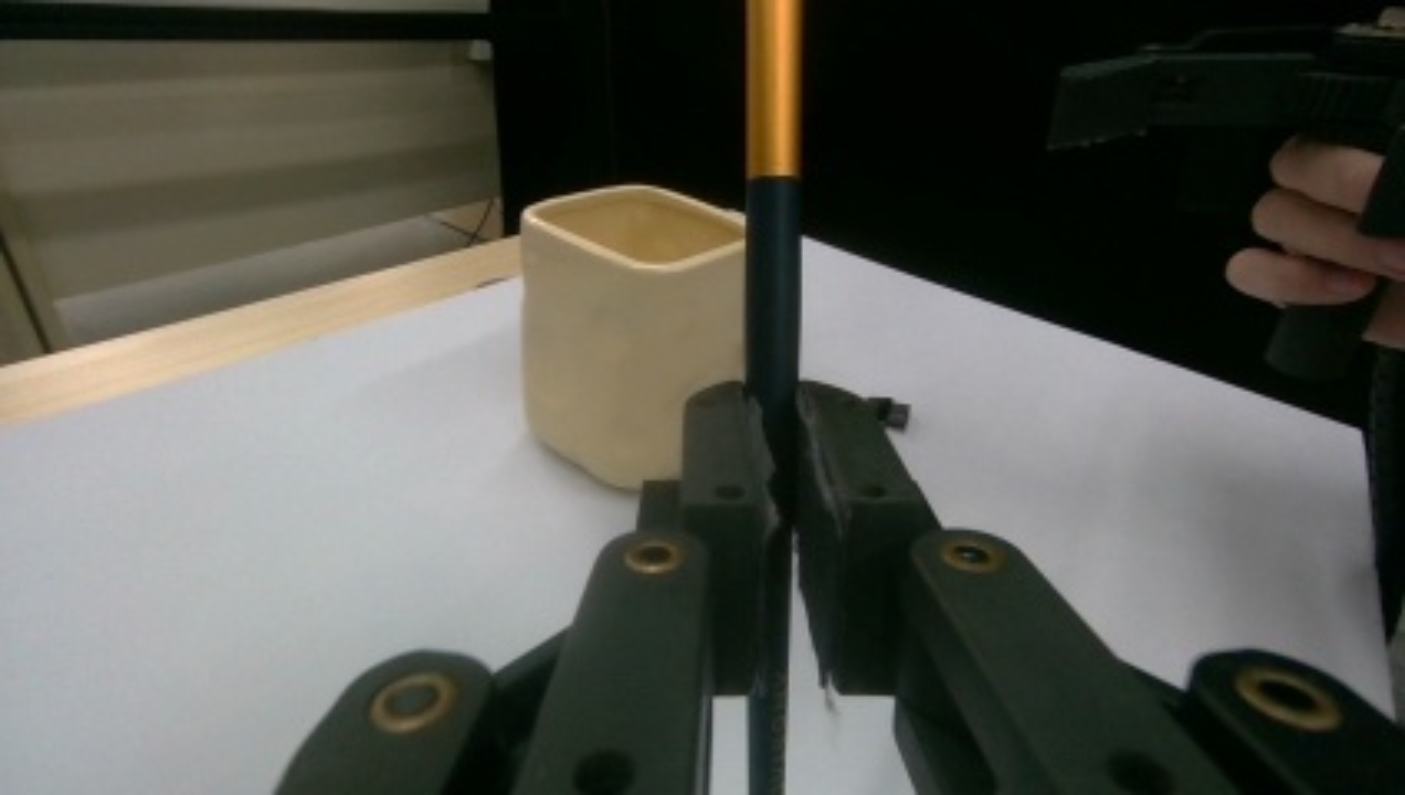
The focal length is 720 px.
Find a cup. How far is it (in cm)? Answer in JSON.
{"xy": [621, 332], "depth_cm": 27.3}
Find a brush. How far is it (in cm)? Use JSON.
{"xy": [770, 101], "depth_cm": 8.4}
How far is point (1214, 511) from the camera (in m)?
0.364
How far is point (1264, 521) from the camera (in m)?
0.362
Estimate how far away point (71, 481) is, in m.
0.281
